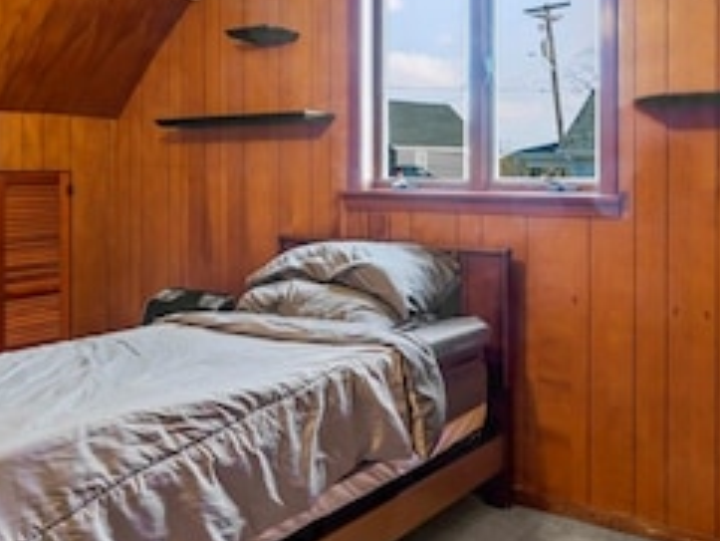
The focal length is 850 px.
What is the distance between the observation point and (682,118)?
2896 millimetres

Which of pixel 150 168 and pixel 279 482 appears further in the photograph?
pixel 150 168

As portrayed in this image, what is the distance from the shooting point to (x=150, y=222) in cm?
452

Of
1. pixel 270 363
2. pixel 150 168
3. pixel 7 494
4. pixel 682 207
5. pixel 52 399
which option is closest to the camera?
pixel 7 494

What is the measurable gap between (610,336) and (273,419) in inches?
57.7

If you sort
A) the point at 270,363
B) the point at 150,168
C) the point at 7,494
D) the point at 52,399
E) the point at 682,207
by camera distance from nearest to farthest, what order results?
1. the point at 7,494
2. the point at 52,399
3. the point at 270,363
4. the point at 682,207
5. the point at 150,168

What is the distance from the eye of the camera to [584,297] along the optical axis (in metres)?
3.15

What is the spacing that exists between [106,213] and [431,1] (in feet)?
7.10

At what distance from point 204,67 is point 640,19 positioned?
2168 millimetres

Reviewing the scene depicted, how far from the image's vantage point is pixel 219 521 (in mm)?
1966

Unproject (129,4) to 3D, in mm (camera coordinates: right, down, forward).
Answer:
(-1102, -1282, 3996)

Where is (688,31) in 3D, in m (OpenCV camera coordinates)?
(1.11, -0.82, 2.85)

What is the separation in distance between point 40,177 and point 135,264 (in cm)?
67

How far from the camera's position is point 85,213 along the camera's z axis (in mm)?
4532

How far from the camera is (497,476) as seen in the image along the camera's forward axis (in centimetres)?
333

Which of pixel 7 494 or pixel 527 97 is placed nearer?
pixel 7 494

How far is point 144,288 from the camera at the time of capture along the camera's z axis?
15.1 feet

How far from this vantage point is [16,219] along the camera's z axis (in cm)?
423

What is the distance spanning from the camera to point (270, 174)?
3993mm

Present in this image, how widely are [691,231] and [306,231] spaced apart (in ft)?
5.50

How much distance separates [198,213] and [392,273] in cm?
154

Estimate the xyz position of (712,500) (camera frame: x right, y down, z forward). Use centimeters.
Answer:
(118, 76, 294)
